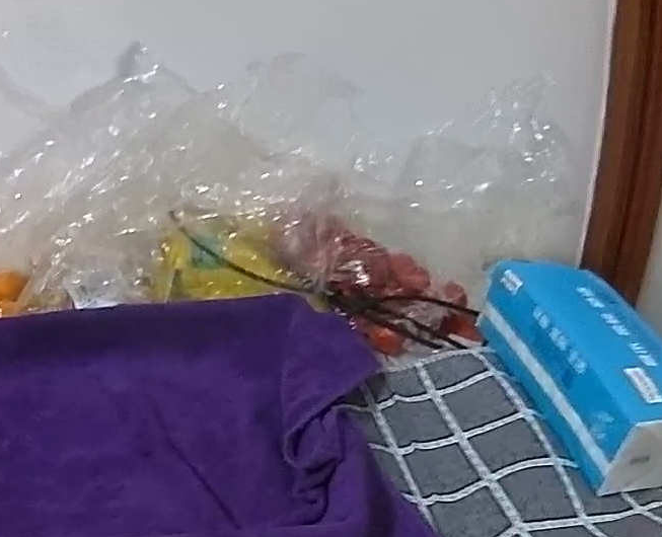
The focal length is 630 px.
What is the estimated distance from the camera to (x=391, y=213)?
0.487 meters

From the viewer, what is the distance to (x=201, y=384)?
37.5cm

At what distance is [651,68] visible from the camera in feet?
1.776

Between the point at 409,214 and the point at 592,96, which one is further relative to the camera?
the point at 592,96

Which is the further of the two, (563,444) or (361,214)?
(361,214)

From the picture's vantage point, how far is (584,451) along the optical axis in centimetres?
31.4

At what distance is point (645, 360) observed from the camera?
323mm

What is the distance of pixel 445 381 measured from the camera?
0.386 meters

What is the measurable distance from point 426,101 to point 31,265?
362 millimetres

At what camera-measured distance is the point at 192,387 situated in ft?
1.219

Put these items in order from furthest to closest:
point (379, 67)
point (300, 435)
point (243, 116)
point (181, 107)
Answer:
1. point (379, 67)
2. point (181, 107)
3. point (243, 116)
4. point (300, 435)

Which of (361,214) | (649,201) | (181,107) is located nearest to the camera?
(181,107)

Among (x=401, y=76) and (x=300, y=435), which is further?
(x=401, y=76)

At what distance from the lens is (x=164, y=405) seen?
13.90 inches

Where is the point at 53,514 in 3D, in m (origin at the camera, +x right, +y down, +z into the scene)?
(-0.138, 0.117, 0.270)

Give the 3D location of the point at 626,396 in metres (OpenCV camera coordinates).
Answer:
(0.154, 0.056, 0.295)

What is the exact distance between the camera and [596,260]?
2.092 ft

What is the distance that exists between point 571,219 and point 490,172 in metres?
0.157

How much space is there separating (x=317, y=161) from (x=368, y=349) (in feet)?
0.473

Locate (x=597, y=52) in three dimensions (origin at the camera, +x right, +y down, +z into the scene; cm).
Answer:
(27.0, -23.6, 57.5)

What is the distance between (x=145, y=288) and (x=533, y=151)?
0.387 m

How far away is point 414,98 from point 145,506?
1.369 feet

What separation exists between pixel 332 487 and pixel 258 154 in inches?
8.75
